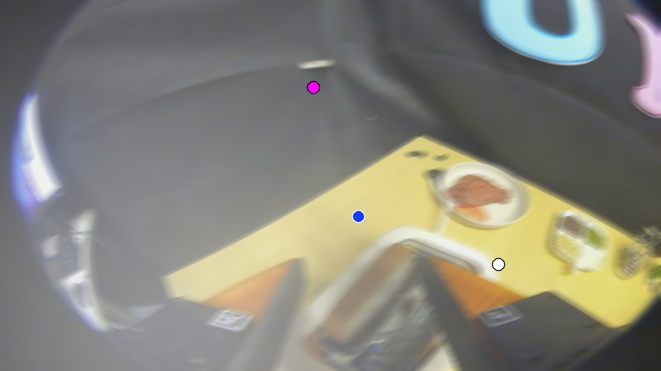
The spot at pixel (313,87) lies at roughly 75.9cm from the camera.
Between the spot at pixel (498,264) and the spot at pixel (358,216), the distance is 27.4cm.
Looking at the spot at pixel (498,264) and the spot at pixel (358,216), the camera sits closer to the spot at pixel (498,264).
